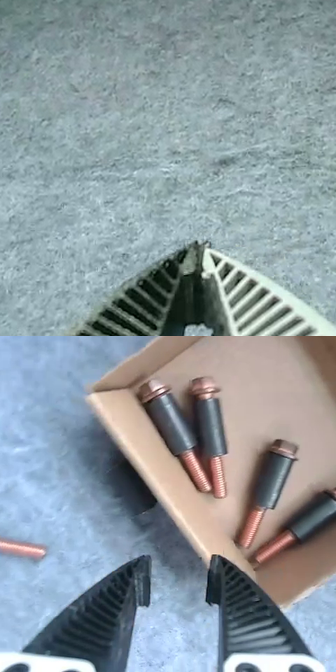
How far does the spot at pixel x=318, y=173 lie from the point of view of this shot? 7.8 inches
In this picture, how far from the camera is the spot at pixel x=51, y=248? 8.9 inches
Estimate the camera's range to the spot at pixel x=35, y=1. 13.1 inches
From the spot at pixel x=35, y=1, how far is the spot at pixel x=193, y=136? 6.5 inches
